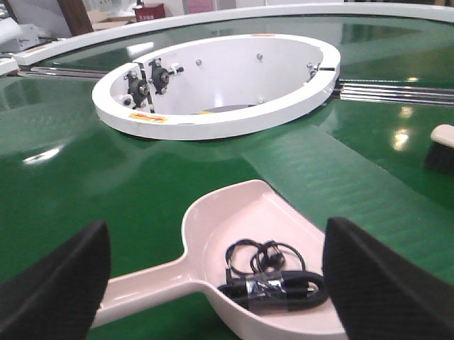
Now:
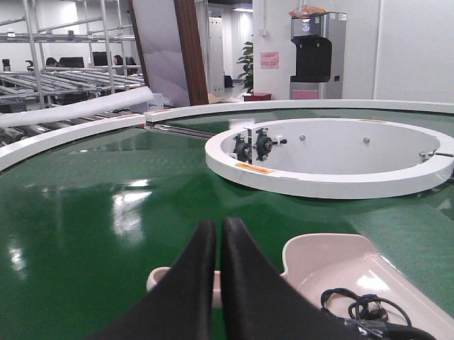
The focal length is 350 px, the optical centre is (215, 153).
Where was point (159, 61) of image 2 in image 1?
out of view
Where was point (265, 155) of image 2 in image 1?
[164, 88]
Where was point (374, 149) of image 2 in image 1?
[268, 65]
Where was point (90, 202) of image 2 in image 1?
out of view
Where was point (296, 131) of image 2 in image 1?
[192, 56]
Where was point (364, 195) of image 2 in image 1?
[259, 127]
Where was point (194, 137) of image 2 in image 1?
[79, 79]
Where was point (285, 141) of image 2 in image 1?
[182, 69]
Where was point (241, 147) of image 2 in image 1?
[135, 86]
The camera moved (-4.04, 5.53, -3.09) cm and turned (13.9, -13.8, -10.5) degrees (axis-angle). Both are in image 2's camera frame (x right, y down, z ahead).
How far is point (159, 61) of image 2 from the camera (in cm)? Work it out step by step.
In image 1: out of view, so can't triangulate
Depth by eye ≈ 210.5 cm
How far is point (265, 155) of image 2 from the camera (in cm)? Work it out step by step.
In image 1: (164, 88)
Lens distortion: small
With the camera's turn undone = (164, 88) rotated by (-13.9, 13.8, 10.5) degrees = (254, 173)
Disparity in y = 173 − 155 = 18 px
Pixels from centre = 173 − 153 = 20 px
Depth = (focal length × move down − pixels from centre × move ahead) / disparity = (350 × 5.53 − 20 × (-3.09)) / 18 = (1935.5 − (-61.8)) / 18 = 1997.3 / 18 = 111.0 cm
